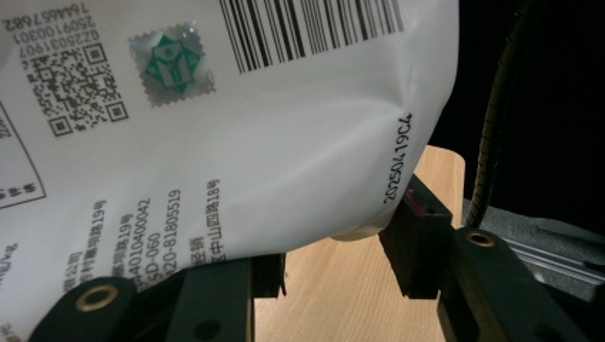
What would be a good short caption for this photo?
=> Gripper with a white printed package
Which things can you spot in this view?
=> White printed package, black gripper, wooden surface, cable
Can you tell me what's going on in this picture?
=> A white plastic package with black printing is seen up close at the dark jaws of a gripper, above a light wooden surface.
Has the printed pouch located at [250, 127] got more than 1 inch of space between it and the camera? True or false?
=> True
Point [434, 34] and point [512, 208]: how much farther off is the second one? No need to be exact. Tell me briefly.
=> Around 39 inches deeper.
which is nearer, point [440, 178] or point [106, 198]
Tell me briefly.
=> Point [106, 198], by the look of it.
